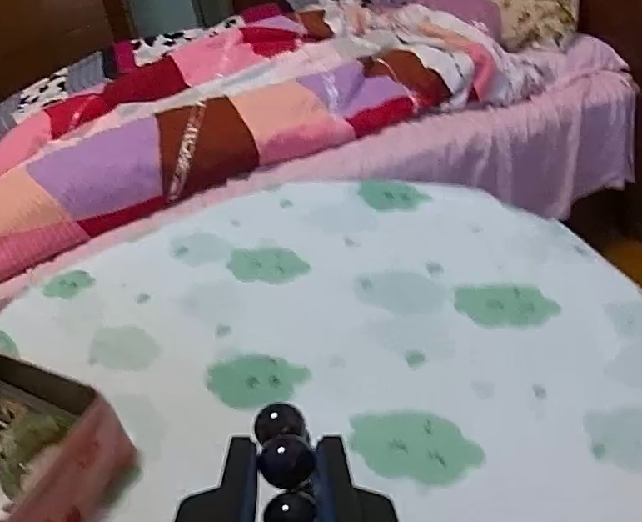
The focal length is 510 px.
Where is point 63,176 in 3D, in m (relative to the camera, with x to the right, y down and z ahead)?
(-0.457, -0.163, 0.829)

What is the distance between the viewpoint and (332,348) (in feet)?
1.035

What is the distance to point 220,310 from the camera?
0.365m

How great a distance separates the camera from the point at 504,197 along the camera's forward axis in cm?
107.3

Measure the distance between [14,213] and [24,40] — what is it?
2.538 metres

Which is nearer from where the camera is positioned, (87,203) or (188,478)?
(188,478)

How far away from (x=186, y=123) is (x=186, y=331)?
26.13 inches

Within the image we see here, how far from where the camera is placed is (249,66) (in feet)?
3.755

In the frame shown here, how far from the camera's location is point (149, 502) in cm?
24.0

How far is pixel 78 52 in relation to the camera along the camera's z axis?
2.766m

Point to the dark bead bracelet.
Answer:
[288,480]

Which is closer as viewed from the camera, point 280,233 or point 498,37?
point 280,233

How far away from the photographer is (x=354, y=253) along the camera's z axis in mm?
393

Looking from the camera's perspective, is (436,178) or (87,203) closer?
(87,203)

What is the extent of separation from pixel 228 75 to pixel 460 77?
524 mm

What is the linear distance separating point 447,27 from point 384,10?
0.434 meters

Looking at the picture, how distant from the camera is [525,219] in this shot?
1.277 ft

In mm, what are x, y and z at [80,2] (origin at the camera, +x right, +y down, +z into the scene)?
(-1433, -1654, 2629)
